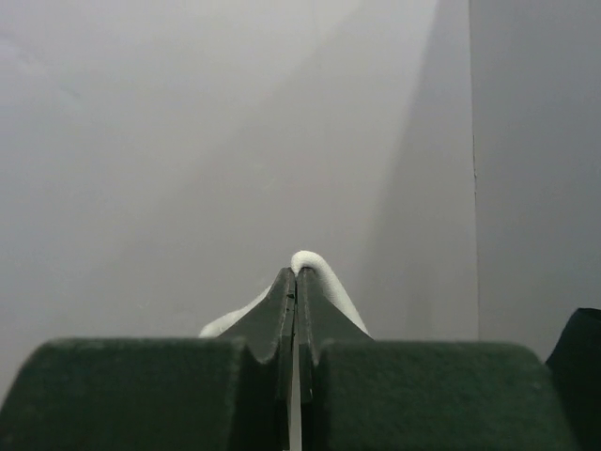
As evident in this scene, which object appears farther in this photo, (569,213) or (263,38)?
(569,213)

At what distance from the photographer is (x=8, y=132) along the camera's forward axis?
1.236 feet

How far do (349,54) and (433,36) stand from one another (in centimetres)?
16.8

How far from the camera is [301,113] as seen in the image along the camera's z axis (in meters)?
0.520

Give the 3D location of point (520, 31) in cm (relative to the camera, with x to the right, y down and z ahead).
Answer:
(33.8, -30.5, 56.0)

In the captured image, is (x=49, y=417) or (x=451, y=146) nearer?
(x=49, y=417)

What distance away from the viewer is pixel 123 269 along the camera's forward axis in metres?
0.441

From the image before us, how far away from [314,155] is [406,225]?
0.206m

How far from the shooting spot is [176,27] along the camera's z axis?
43.8 cm

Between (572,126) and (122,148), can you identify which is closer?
(122,148)

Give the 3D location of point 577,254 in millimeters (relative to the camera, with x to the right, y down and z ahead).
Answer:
(418, 37, 551)

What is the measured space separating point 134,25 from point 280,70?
7.20 inches

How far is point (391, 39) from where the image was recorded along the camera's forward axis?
56.8 cm

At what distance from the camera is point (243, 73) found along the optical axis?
1.572ft

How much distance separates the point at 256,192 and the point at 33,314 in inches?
11.60

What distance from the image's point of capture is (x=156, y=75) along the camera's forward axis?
0.434 metres

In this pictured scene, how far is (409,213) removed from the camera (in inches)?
24.48

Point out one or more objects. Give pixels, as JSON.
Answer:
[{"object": "skirt", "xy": [326, 278]}]
